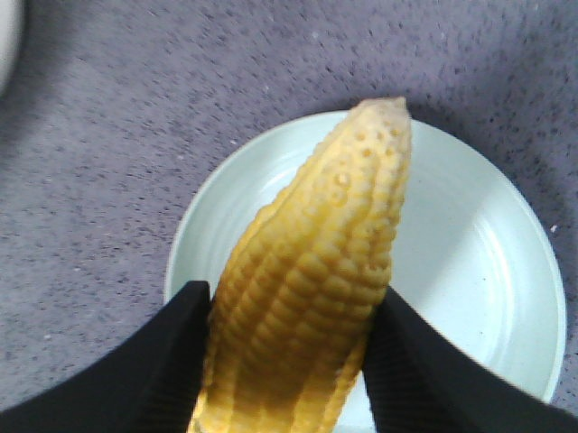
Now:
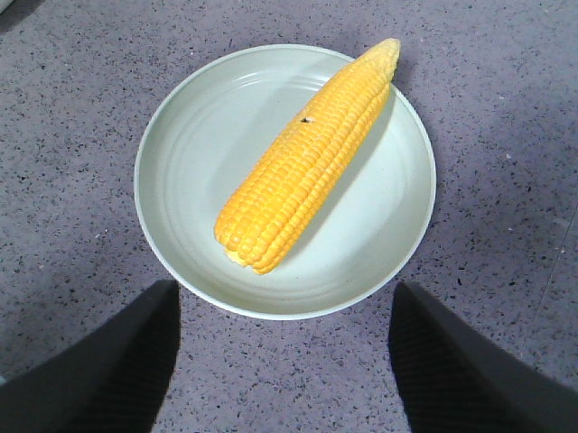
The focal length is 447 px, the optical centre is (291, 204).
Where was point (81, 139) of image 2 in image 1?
[116, 241]
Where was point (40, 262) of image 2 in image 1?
hidden
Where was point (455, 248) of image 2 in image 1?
out of view
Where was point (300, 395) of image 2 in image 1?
out of view
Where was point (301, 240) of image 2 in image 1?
hidden
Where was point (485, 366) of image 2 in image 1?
on the gripper
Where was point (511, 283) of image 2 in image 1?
out of view
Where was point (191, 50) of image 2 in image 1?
[217, 107]
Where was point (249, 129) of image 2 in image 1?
hidden
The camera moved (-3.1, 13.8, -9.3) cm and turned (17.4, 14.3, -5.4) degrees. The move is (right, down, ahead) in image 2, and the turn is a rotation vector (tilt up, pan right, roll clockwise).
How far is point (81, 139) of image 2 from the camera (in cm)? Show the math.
Match in image 1: (116, 241)
Lens distortion: small
With the camera's turn undone = (116, 241) rotated by (-17.4, -14.3, 5.4) degrees = (-62, 376)
Disparity in y = 376 − 139 = 237 px
Pixels from centre = 376 − 204 = 172 px
Depth = (focal length × move down − pixels from centre × move ahead) / disparity = (447 × 13.8 − 172 × (-9.3)) / 237 = (6168.6 − (-1599.6)) / 237 = 7768.2 / 237 = 32.8 cm
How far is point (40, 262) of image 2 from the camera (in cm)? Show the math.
Match in image 1: hidden, so can't triangulate
Estimated depth ≈ 29.5 cm
